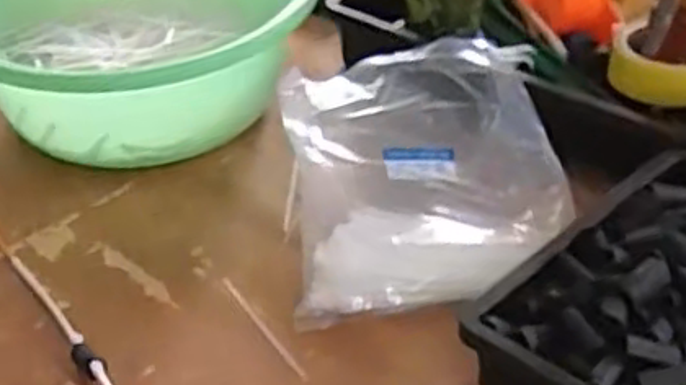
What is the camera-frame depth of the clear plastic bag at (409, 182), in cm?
72.5
